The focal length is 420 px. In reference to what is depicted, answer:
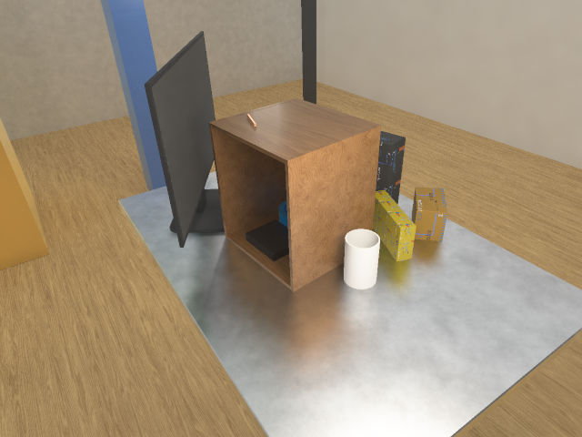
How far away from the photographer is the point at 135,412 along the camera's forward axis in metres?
1.399

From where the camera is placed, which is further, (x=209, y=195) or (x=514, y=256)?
(x=209, y=195)

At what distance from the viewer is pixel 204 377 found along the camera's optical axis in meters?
1.507

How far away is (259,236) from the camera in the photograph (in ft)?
3.311

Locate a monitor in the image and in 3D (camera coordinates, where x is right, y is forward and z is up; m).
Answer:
(186,138), at (-0.238, 0.959, 0.182)

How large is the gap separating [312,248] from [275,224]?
20.7 cm

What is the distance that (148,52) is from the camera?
224.2cm

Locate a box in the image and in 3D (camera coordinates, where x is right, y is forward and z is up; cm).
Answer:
(429,213), at (32.4, 98.2, 1.2)

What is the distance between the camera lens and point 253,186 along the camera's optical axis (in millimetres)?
1045

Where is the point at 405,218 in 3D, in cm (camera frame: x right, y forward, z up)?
(25.6, 94.1, 0.1)

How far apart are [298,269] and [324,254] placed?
0.072m

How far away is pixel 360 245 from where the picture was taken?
0.906m

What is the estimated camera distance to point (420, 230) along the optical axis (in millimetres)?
1012

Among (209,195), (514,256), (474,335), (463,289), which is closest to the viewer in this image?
(474,335)

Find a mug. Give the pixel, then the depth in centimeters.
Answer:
[361,259], 84.2 centimeters

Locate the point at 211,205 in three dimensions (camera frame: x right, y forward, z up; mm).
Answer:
(-224, 1183, 37)

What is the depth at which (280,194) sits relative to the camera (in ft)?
3.665

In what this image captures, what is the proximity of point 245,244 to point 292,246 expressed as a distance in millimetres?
229

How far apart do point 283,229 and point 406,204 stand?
375mm

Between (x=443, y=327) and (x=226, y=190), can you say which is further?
(x=226, y=190)
